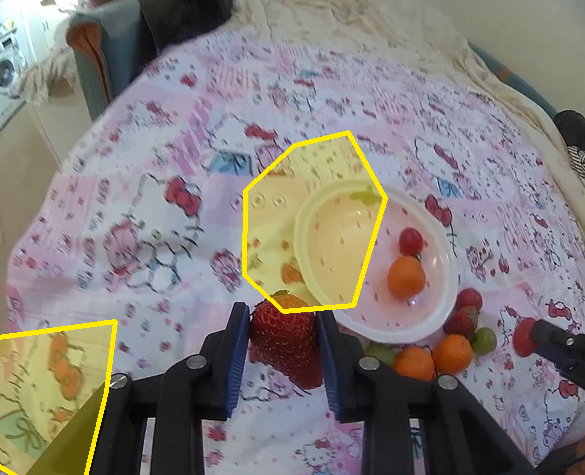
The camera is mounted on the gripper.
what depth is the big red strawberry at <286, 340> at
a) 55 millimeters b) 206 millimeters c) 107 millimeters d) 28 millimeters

c

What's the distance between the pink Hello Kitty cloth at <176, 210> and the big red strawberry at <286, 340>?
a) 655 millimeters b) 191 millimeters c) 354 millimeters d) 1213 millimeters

b

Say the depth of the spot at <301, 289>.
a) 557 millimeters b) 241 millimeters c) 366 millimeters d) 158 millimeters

b

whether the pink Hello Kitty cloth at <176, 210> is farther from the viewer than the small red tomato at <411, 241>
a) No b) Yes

a

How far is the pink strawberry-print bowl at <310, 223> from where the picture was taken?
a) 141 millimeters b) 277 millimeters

b

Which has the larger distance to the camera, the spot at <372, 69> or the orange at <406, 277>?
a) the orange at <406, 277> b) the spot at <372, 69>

b

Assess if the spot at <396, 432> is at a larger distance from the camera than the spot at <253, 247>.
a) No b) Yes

a

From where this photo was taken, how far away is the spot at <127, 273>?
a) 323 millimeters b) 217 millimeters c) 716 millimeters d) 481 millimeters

b

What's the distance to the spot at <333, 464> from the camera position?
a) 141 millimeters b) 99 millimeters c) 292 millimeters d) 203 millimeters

a

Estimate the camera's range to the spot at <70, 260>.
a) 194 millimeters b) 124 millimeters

a

